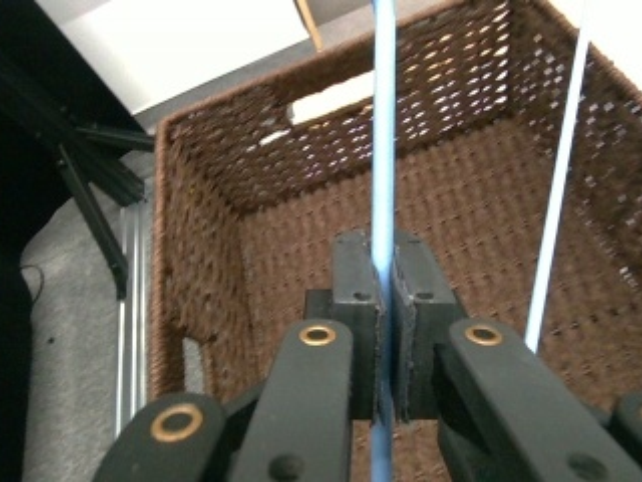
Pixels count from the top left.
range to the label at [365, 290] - no label in view
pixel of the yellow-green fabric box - no yellow-green fabric box visible
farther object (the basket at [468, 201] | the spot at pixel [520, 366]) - the basket at [468, 201]
